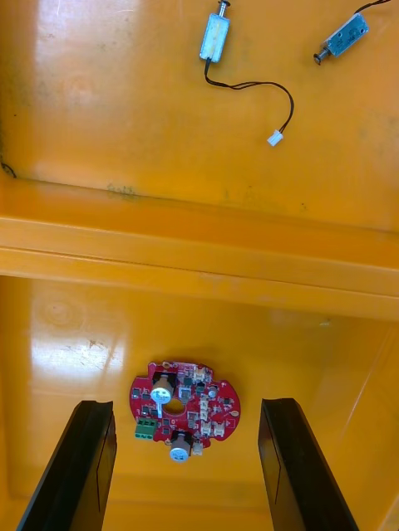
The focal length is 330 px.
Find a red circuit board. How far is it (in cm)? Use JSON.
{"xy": [195, 387], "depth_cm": 25.5}
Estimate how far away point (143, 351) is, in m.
0.255
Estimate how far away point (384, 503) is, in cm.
25.1
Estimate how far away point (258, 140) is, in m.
0.201
